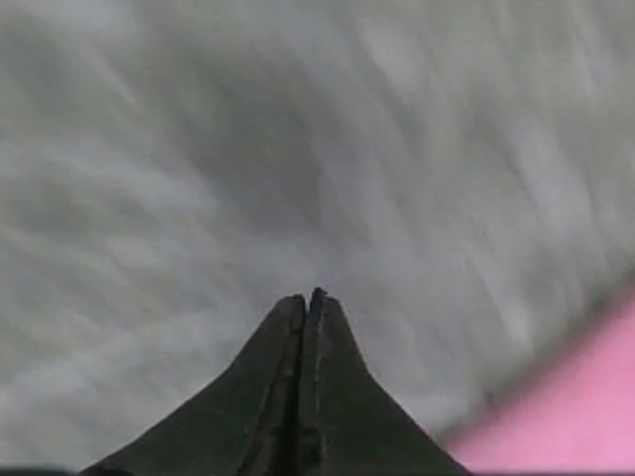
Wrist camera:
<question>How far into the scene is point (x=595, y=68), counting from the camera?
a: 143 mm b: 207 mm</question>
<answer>a</answer>
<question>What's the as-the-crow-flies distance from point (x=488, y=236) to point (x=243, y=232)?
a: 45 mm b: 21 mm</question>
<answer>a</answer>
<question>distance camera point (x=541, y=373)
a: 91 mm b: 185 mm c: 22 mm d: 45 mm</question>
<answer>b</answer>
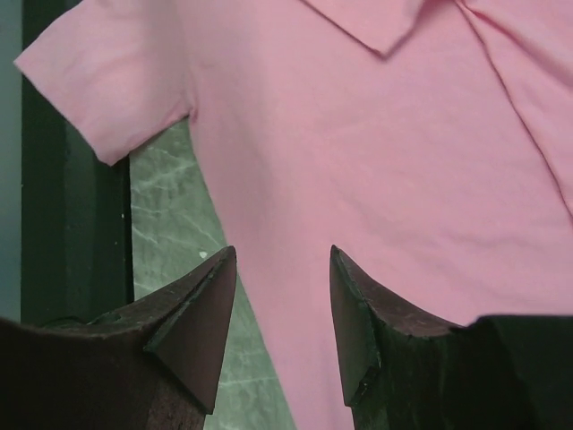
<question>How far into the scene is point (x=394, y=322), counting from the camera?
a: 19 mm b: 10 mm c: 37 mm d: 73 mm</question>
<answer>d</answer>
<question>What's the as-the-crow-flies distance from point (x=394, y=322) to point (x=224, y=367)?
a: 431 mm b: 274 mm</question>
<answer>b</answer>
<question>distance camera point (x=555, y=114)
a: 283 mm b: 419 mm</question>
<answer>a</answer>
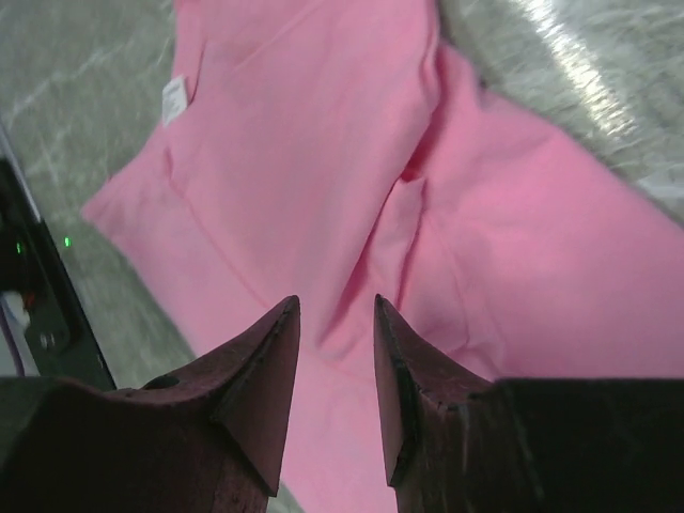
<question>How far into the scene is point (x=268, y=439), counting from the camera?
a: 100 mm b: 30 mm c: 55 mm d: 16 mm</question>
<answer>a</answer>
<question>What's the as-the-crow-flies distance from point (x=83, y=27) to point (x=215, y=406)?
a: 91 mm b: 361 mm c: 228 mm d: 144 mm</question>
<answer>b</answer>
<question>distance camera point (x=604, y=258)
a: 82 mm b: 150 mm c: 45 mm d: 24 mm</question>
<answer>b</answer>
